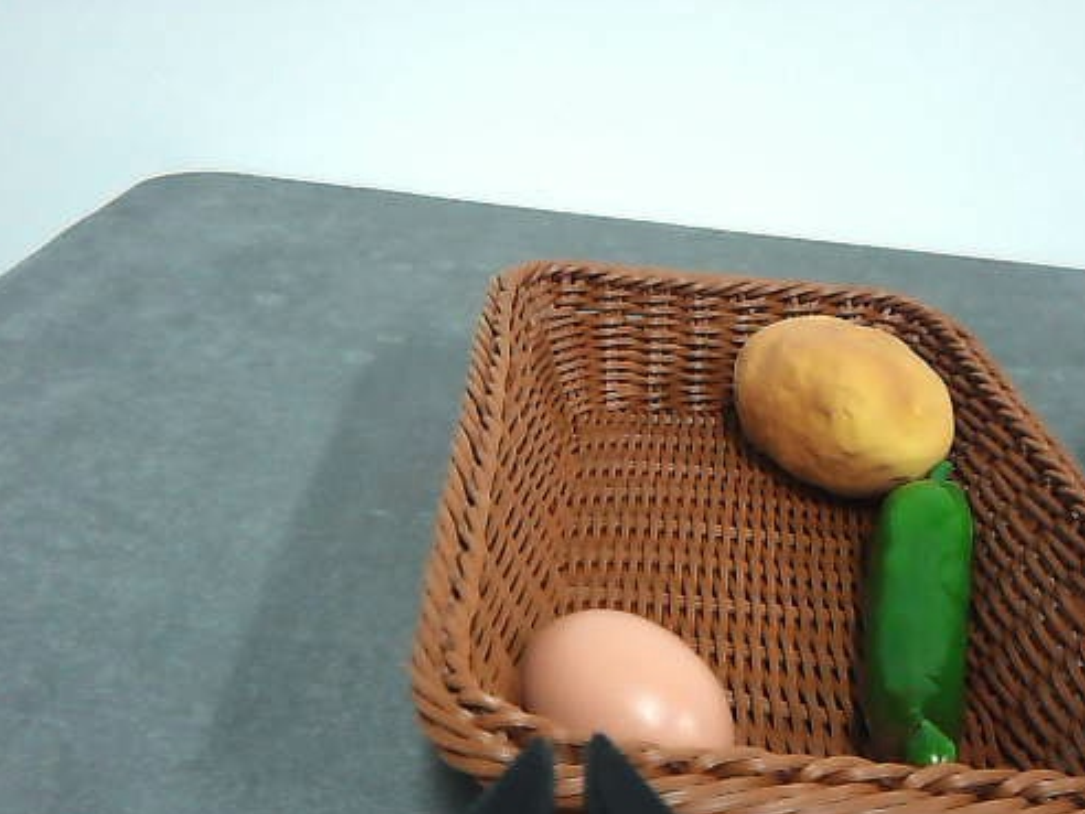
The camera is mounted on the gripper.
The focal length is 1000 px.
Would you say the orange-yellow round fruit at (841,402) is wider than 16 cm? no
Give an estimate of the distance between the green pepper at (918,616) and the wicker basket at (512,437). 13.5 cm
